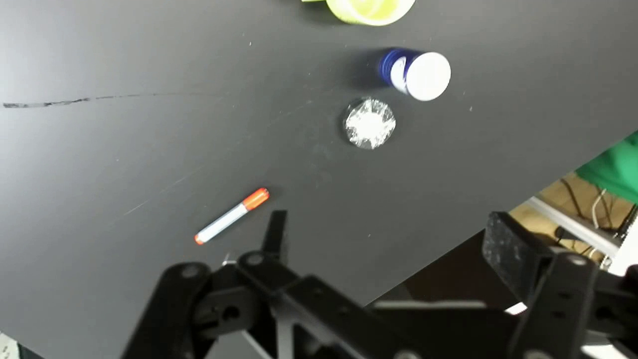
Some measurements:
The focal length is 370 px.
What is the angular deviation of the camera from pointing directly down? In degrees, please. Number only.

26

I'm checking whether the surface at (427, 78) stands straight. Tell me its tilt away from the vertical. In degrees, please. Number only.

86

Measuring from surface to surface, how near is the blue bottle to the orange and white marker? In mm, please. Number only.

227

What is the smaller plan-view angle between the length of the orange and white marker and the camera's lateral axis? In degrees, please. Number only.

35

